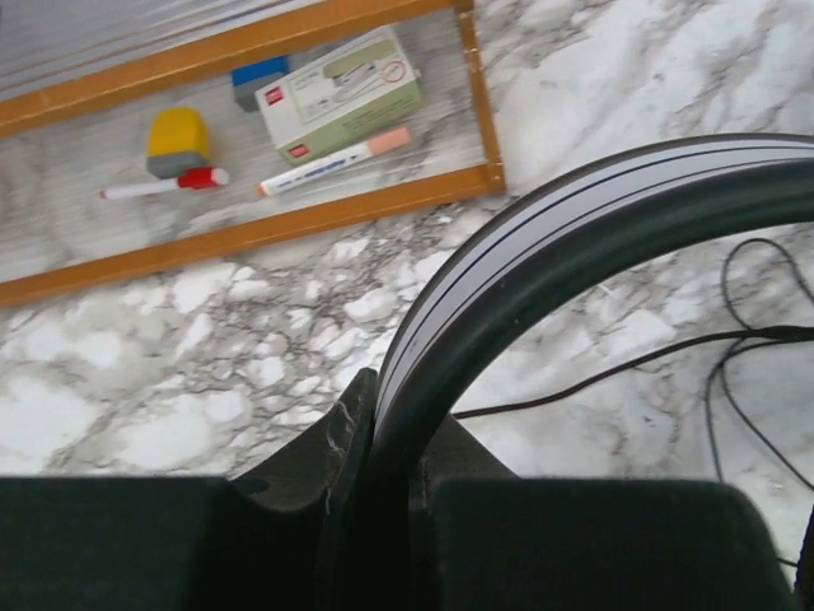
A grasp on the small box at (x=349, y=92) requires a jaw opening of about 0.062 metres.
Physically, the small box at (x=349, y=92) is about 0.110 metres in length.
